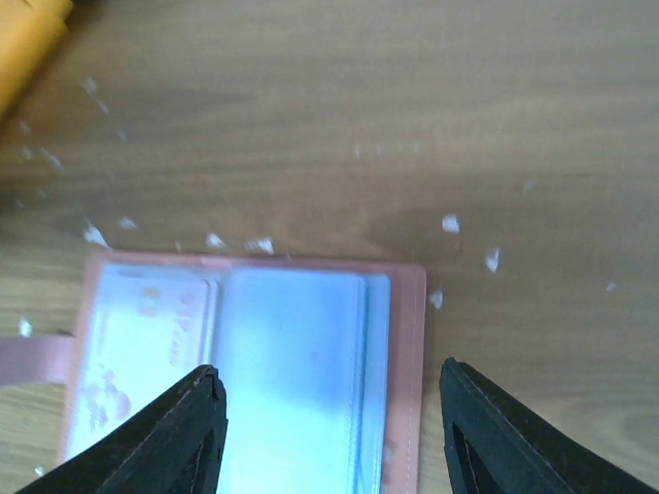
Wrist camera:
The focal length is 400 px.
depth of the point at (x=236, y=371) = 0.162 m
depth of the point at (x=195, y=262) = 0.187 m
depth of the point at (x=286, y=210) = 0.182 m
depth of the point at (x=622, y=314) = 0.147 m
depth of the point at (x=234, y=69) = 0.201 m
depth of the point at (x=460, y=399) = 0.085 m
